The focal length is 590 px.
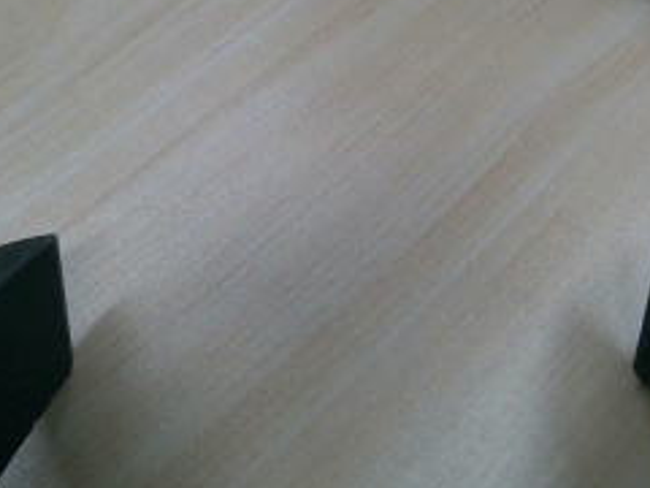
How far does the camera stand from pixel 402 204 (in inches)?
4.44

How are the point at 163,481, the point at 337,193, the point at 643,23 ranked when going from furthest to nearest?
1. the point at 643,23
2. the point at 337,193
3. the point at 163,481

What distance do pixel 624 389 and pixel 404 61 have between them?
0.08m

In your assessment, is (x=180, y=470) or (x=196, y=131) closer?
(x=180, y=470)

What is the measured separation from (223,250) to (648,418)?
0.08m

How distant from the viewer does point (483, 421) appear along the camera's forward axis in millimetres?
98

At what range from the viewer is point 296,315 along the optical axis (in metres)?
0.10

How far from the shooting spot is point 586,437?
98 mm

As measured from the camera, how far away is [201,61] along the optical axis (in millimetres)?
124

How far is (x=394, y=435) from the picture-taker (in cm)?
9.6

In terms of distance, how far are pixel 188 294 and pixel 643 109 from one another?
0.328 ft

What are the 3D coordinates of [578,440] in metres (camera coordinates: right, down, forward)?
(0.041, 0.031, 0.097)

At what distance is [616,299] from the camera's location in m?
0.11

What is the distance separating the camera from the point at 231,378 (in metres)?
0.10

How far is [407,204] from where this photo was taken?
11.3 centimetres

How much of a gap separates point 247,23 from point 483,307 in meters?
0.08

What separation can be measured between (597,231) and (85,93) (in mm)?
106

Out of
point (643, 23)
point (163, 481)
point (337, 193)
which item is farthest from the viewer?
point (643, 23)

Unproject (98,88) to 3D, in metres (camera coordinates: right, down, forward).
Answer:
(-0.048, -0.033, 0.121)

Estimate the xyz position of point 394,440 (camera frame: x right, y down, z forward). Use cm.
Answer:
(1.1, 3.1, 9.6)

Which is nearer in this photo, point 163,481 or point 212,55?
point 163,481
